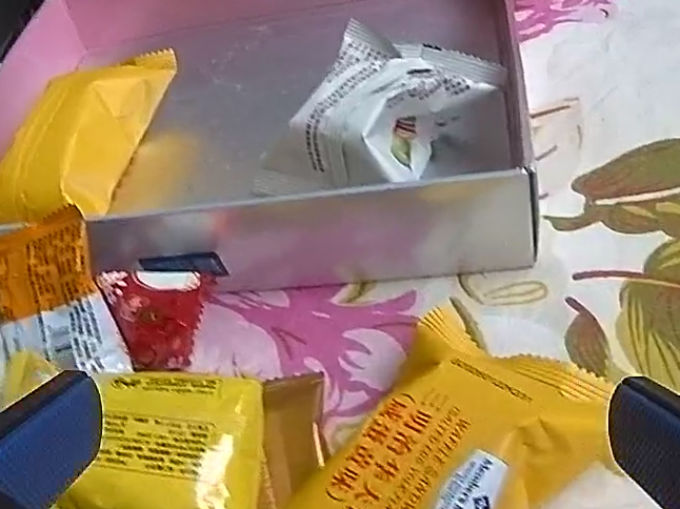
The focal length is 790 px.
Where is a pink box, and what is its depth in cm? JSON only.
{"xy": [252, 22], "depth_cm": 41.7}
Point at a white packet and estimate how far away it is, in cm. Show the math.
Position in the image: (380, 108)
Opposite edges: (316, 90), (429, 161)
Apparent size = sqrt((429 - 316)^2 + (161 - 90)^2) = 133 px
Physical size: about 5.1 cm
Distance from the camera = focal length * physical size / apparent size = 790 * 5.1 / 133 = 30.3 cm
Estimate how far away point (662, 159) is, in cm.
28.7
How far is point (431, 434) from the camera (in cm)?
18.6
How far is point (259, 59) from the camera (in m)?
0.392
